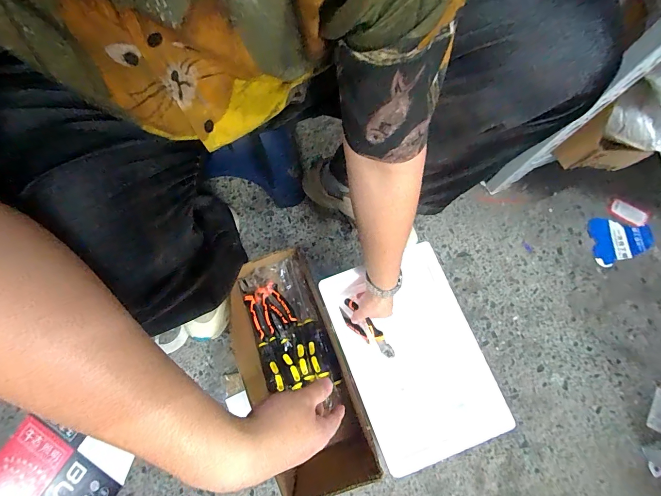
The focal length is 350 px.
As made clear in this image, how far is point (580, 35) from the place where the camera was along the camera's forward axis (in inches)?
13.41

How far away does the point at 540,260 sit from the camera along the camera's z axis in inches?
31.43

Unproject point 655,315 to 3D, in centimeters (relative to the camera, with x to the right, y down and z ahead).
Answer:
(69.4, 14.6, 77.1)

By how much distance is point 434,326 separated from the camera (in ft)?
2.125

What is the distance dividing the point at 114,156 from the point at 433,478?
2.494 feet

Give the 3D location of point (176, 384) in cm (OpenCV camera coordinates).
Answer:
(-10.6, 9.4, 23.4)

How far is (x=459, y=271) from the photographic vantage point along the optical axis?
0.785m

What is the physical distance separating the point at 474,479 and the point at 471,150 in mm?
625

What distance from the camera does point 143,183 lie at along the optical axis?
0.328 m

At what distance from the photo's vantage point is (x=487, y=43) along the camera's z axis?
0.367m

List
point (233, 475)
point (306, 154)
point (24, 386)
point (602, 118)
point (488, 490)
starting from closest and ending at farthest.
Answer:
point (24, 386) < point (233, 475) < point (602, 118) < point (488, 490) < point (306, 154)

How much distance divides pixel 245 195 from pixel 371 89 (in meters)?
0.561

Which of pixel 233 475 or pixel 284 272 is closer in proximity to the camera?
pixel 233 475

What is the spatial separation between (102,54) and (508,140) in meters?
0.436

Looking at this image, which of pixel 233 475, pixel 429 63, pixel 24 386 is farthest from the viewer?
pixel 429 63

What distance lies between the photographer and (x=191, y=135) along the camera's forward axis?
363 millimetres

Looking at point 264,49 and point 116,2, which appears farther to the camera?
point 264,49

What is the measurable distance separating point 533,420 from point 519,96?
2.110 feet

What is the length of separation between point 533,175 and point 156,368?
89.2 centimetres

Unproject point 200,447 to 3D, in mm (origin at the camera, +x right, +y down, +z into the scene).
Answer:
(-87, 132, 224)

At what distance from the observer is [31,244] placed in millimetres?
218

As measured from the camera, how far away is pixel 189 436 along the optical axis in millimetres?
222

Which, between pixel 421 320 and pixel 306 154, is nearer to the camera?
pixel 421 320
